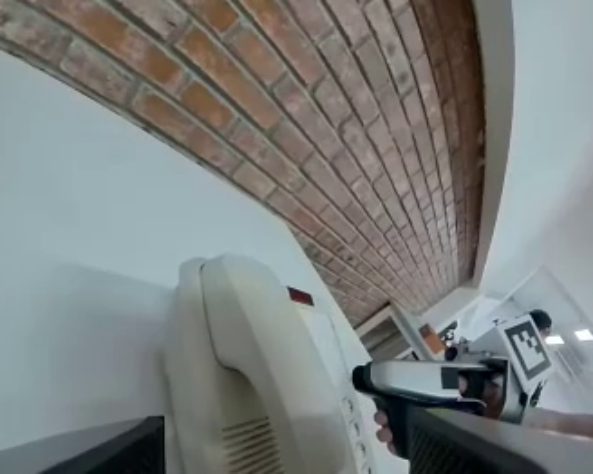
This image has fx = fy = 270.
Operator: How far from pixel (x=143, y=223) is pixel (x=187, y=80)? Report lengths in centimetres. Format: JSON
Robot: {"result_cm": 26.6}
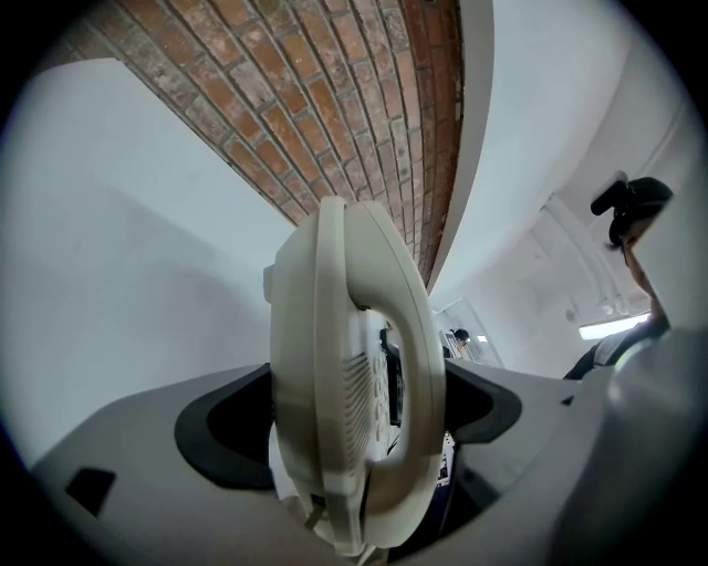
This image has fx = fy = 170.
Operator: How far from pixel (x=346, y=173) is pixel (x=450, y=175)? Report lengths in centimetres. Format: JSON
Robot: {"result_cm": 49.4}
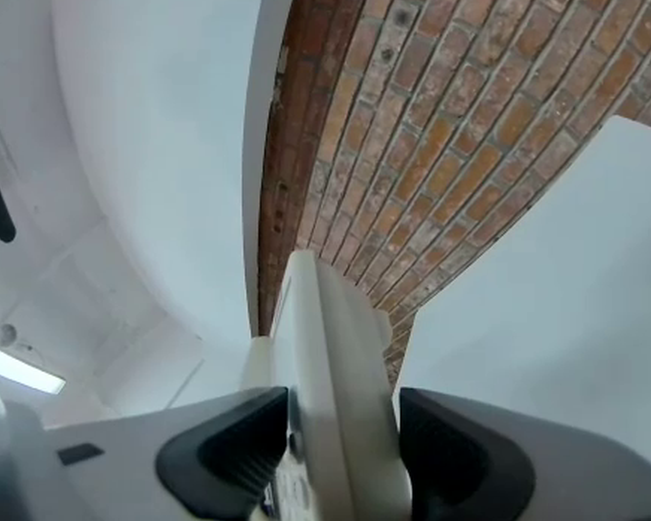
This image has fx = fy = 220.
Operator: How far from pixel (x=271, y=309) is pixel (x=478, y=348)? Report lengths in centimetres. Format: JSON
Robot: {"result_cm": 115.2}
